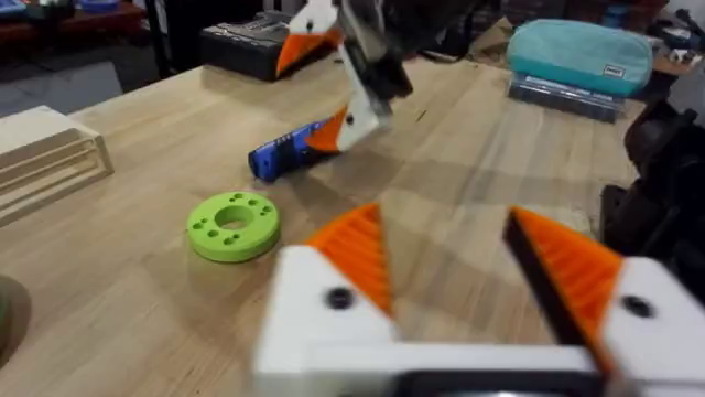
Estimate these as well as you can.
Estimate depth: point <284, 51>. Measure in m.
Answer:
Roughly 0.478 metres from the viewpoint.
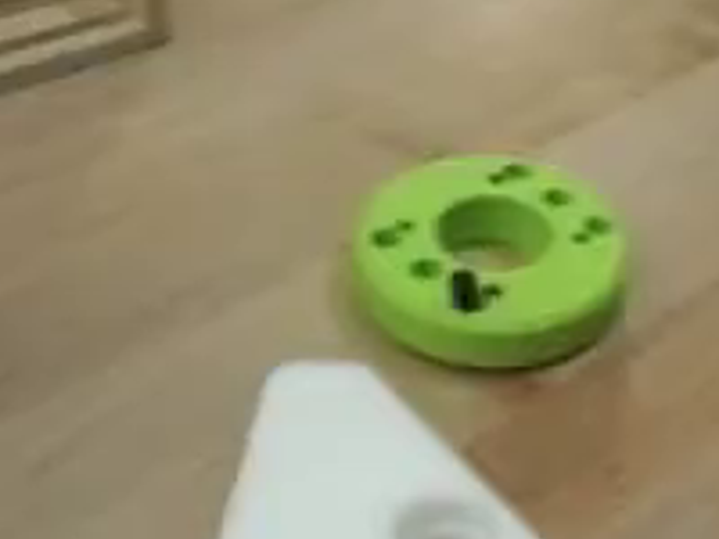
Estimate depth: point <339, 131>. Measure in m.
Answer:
Roughly 0.496 metres from the viewpoint.
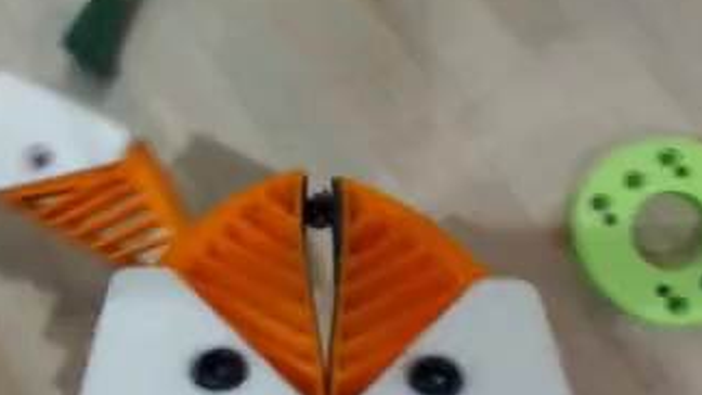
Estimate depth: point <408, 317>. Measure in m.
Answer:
Roughly 0.156 metres from the viewpoint.
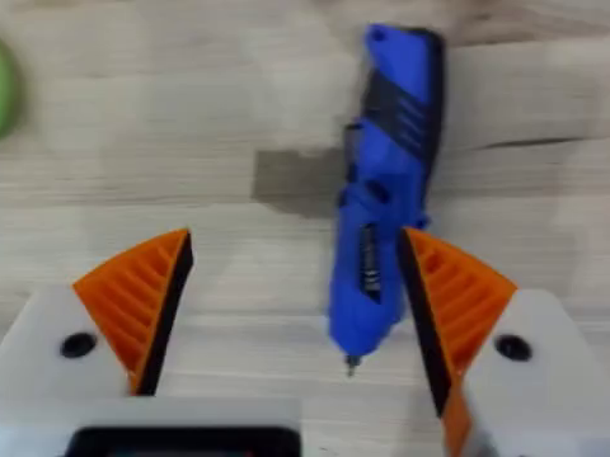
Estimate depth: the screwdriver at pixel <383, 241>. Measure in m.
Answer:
Roughly 0.275 metres from the viewpoint.
